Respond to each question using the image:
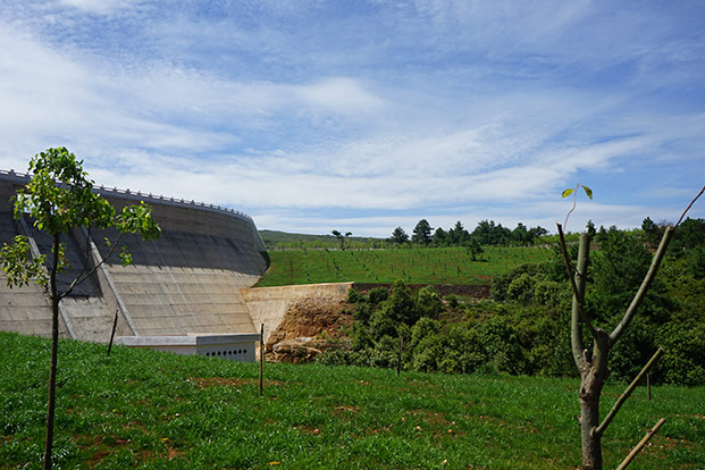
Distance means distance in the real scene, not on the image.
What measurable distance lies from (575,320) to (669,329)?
22.9 meters

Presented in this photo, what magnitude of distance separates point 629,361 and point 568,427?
13.6 metres

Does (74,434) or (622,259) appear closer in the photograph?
(74,434)

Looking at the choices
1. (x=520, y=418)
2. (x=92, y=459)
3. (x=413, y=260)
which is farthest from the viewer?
(x=413, y=260)

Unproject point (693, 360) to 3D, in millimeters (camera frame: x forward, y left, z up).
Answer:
(19841, -14149, -5220)

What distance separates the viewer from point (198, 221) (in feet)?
147

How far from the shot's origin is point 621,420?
31.6 feet

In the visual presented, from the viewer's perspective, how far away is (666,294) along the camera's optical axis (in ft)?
87.3

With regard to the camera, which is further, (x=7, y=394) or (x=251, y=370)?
(x=251, y=370)

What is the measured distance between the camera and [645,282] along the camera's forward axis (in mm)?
2175

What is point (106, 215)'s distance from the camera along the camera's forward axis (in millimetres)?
5999

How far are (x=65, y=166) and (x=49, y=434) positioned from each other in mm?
2961

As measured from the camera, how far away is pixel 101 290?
3187cm

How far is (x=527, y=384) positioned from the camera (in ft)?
51.0

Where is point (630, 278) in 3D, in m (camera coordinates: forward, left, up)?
(24.91, -14.41, -2.28)

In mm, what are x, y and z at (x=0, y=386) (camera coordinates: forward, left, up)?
(9207, 6570, -2840)

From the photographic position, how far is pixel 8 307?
2665 centimetres

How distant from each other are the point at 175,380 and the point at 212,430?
349cm

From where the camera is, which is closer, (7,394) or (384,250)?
(7,394)

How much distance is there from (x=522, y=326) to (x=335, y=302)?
51.9 ft

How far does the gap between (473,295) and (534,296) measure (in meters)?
6.45

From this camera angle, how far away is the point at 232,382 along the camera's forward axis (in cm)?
1102

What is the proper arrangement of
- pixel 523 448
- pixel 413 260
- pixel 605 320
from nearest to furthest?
pixel 523 448, pixel 605 320, pixel 413 260
